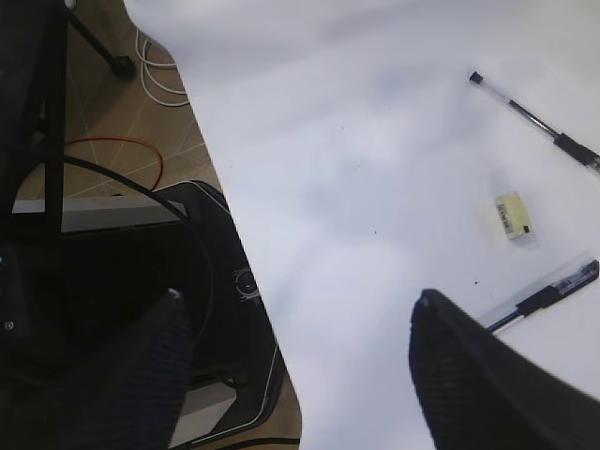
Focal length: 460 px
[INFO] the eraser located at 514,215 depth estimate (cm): 34
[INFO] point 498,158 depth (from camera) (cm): 37
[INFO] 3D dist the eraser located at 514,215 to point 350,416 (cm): 19
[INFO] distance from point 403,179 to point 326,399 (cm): 18
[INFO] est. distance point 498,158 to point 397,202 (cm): 9
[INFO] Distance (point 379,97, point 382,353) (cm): 21
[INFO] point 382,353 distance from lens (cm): 35
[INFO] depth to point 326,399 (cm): 34
